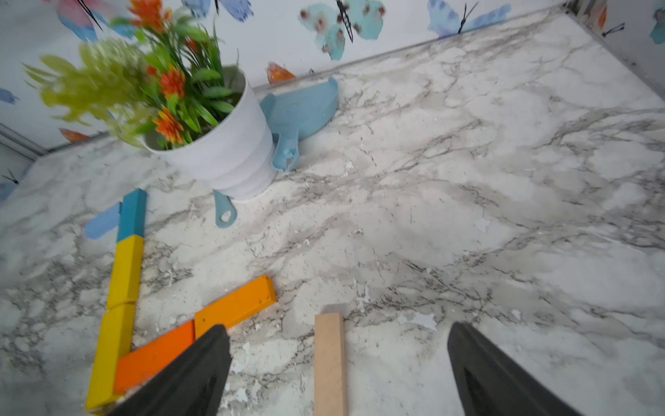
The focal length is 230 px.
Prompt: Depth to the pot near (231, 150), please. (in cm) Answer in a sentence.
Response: Looking through the camera, the pot near (231, 150) is about 24.7 cm away.

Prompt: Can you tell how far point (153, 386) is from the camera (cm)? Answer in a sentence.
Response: From the lens, point (153, 386) is about 6.5 cm away.

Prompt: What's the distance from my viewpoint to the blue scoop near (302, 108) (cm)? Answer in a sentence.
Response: The blue scoop near (302, 108) has a depth from the camera of 39.0 cm.

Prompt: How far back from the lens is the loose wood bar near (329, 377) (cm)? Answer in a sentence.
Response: From the viewpoint of this photo, the loose wood bar near (329, 377) is 19.5 cm away.

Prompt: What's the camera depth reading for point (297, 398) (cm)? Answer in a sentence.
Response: Point (297, 398) has a depth from the camera of 20.5 cm.

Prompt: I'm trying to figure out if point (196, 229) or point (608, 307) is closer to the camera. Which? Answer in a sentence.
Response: From the camera's viewpoint, the closer of point (196, 229) and point (608, 307) is point (608, 307).

